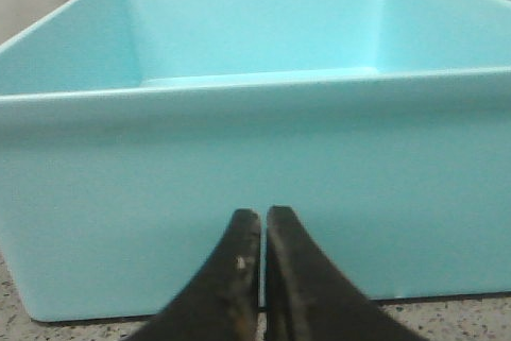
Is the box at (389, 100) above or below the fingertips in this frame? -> The box at (389, 100) appears above the fingertips in the frame.
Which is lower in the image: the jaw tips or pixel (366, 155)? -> The jaw tips are lower in the image.
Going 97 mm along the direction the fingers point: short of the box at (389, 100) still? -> no
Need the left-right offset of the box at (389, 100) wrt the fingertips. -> Looks like 45 mm to the right.
